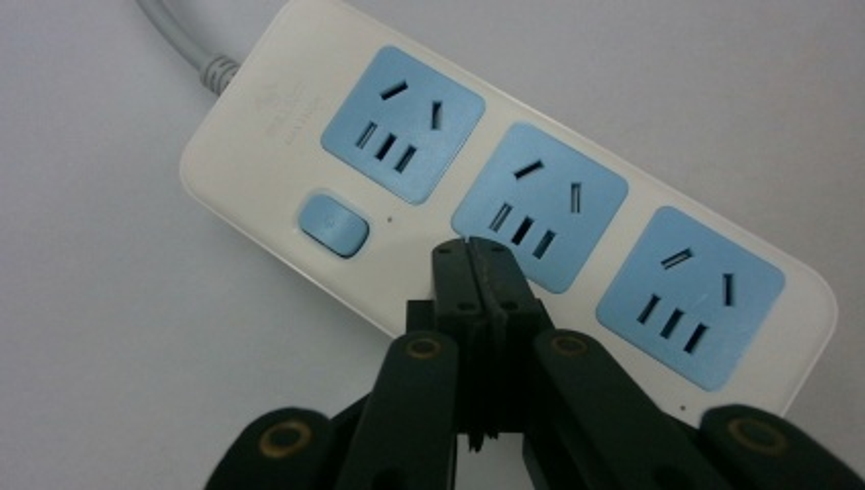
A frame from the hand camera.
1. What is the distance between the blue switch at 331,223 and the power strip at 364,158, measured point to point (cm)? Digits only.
2.0
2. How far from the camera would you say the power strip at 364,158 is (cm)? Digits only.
11.9
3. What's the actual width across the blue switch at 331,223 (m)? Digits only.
0.011
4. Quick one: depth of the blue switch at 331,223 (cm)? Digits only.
11.6
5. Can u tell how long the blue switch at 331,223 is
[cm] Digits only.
1.8
